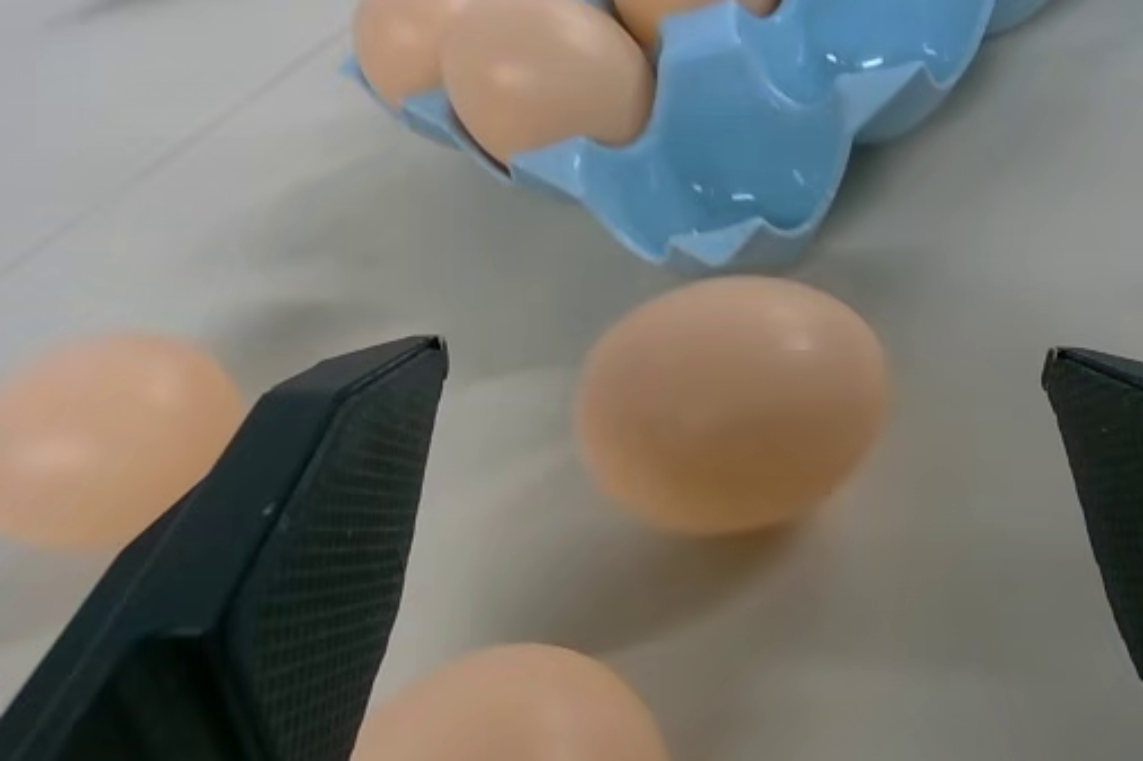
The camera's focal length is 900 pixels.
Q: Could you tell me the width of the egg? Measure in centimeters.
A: 4.7
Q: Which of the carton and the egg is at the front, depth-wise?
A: egg
